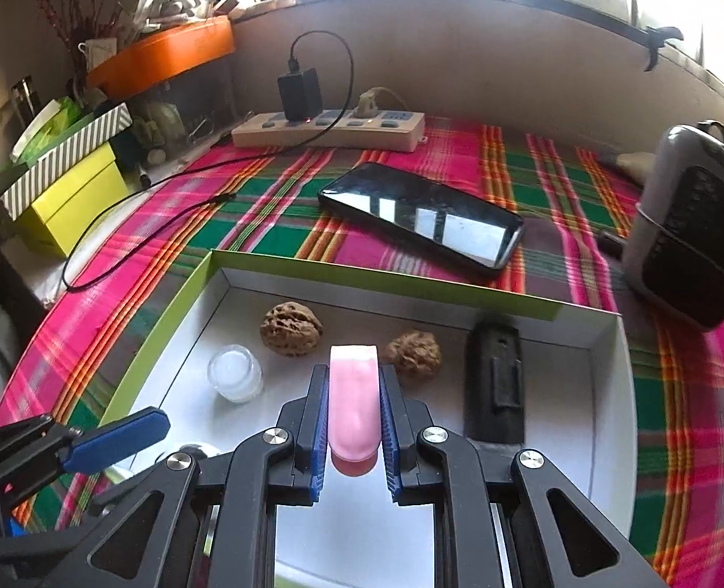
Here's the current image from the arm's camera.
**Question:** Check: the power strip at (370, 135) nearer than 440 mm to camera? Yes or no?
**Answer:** yes

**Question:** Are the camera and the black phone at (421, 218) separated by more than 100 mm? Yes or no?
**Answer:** yes

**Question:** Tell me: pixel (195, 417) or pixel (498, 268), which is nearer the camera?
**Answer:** pixel (195, 417)

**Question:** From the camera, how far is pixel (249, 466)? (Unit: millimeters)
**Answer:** 65 mm

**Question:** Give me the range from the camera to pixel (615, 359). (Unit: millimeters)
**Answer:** 119 mm

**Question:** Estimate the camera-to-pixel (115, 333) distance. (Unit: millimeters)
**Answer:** 192 mm

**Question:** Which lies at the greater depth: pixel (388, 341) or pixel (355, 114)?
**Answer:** pixel (355, 114)

